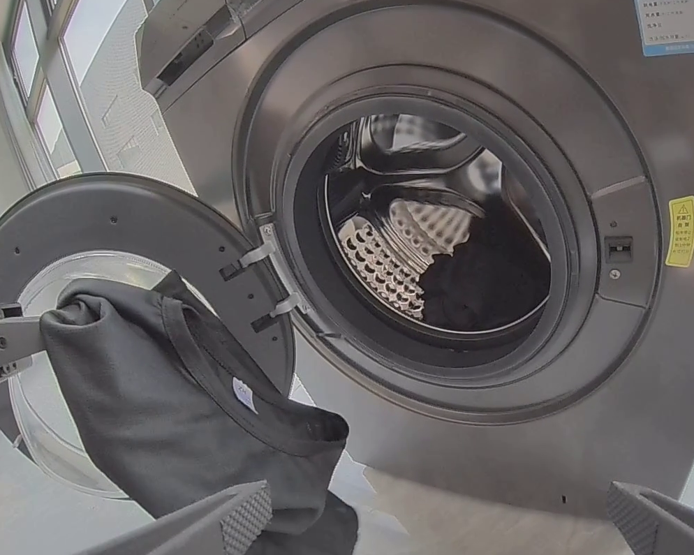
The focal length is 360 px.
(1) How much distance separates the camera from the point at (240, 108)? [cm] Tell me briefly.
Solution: Around 36.0 centimeters.
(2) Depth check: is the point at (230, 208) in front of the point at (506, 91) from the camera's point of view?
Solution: nope
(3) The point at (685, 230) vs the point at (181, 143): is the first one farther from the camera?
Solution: nope
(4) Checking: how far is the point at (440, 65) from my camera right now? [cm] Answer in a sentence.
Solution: I'd say 23.5 centimeters.
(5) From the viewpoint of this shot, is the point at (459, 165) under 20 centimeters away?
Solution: nope
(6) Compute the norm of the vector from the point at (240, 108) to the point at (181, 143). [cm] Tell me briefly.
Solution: 13.7 centimeters
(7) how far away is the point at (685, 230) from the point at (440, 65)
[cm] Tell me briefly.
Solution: Straight line: 20.8 centimeters.
